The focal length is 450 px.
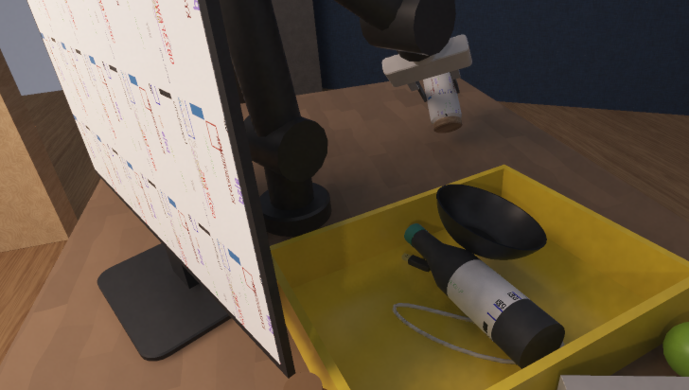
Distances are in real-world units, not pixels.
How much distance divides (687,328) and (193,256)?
1.649 feet

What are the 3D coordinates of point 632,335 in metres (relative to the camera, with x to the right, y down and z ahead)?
(0.283, 0.138, 0.454)

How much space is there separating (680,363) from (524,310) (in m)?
0.15

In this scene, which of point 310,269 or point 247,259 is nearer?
point 247,259

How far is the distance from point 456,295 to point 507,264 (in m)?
0.14

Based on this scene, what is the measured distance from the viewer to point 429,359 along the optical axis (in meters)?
0.50

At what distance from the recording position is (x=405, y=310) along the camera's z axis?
0.57 meters

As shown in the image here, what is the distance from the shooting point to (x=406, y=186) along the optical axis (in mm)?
830

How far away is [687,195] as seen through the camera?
1983 millimetres

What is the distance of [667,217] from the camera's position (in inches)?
27.10

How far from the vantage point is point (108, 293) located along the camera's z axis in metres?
0.63

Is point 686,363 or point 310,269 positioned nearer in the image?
point 686,363

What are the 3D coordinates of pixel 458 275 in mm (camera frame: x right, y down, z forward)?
(132, 93, 529)

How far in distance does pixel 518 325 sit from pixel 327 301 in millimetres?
236

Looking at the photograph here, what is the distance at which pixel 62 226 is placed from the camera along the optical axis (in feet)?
6.70

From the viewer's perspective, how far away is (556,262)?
0.62m
